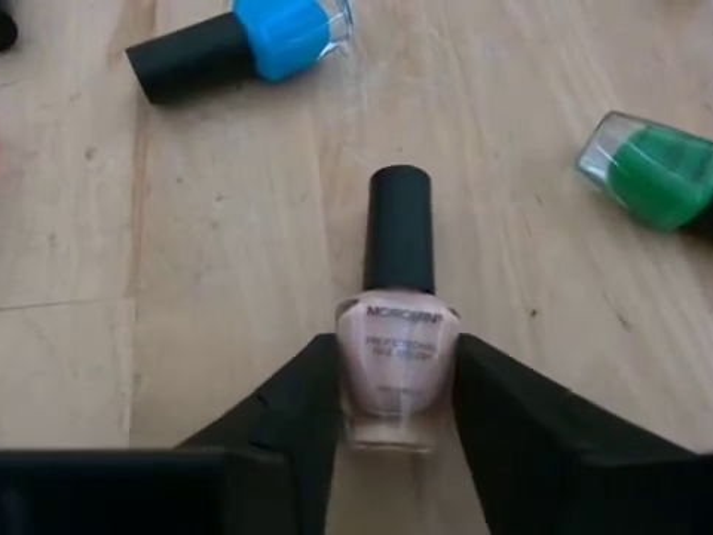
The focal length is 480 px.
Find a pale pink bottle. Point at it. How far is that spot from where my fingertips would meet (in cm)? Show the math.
Where the fingertips would meet: pixel (392, 353), depth ≈ 10.9 cm
Pale pink bottle: pixel (397, 326), depth ≈ 9.3 cm
Ahead = object depth − fingertip depth = 9.3 − 10.9 = -1.6 cm
Right of the fingertips ≈ 0.0 cm
Down from the fingertips ≈ -0.8 cm
Total distance = √(ahead² + right² + down²) = √((-1.6)² + 0.0² + (-0.8)²) = 1.8 cm
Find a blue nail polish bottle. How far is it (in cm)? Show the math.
Position in the image: (262, 42)
Edge pixels: (132, 65), (352, 22)
Span in pixels = √((352 − 132)² + (65 − 22)²) = 224 px
True span ≈ 6.2 cm
Depth = focal length × true span ÷ span in pixels = 480 × 6.2 ÷ 224 = 13.3 cm
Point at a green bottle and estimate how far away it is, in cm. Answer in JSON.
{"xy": [651, 164], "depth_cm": 11.5}
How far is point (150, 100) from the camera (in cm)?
12.7
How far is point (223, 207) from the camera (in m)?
0.12
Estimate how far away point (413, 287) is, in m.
0.10
